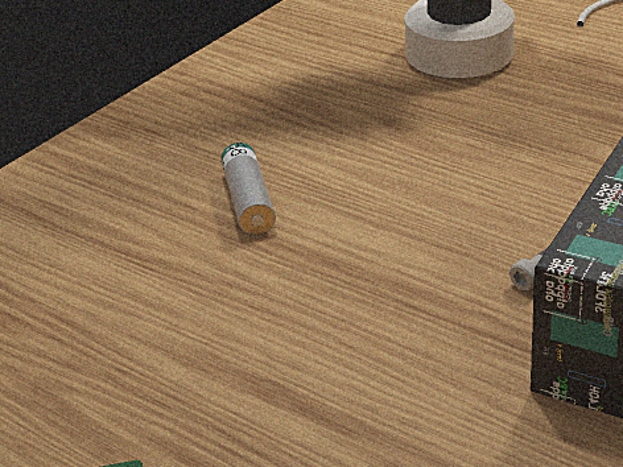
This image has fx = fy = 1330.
### In this picture, how far from the camera is the battery at (247, 189)? Round it.
It's 75 cm away.

### How far into the scene is pixel (174, 34), counting from the camera? Round it.
The camera is 280 cm from pixel (174, 34).

### pixel (621, 413) or pixel (532, 236) nearer to camera
Pixel (621, 413) is closest.

### So how far away from us is pixel (520, 366) in this picture? Round it.
Pixel (520, 366) sits about 64 cm away.

### the camera and pixel (71, 343) less than 36 cm apart?
No

